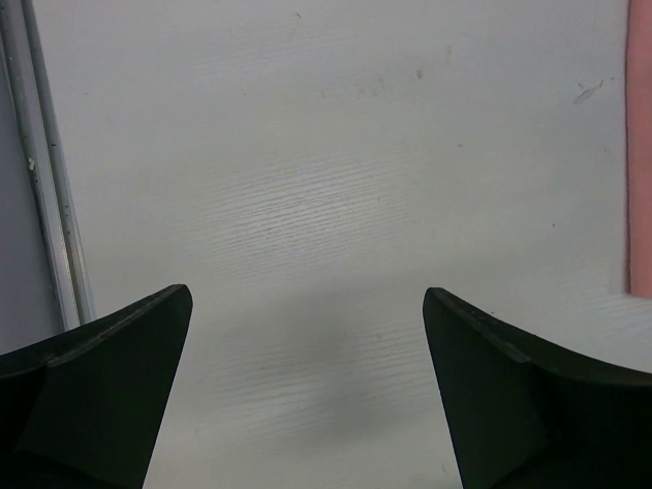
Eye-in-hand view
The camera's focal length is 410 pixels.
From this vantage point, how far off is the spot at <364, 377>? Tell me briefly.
From the viewpoint of this photo, the spot at <364, 377> is 11.6 inches away.
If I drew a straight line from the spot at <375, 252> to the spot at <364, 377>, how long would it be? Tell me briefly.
Taking depth into account, the spot at <375, 252> and the spot at <364, 377> are 3.6 inches apart.
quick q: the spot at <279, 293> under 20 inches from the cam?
Yep.
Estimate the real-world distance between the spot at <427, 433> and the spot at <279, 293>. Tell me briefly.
The distance from the spot at <427, 433> to the spot at <279, 293> is 5.9 inches.
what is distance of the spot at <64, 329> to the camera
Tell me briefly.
The spot at <64, 329> has a depth from the camera of 12.3 inches.
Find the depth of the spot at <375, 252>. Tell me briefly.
The spot at <375, 252> sits 11.7 inches from the camera.
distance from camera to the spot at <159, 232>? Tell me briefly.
The spot at <159, 232> is at a depth of 11.6 inches.
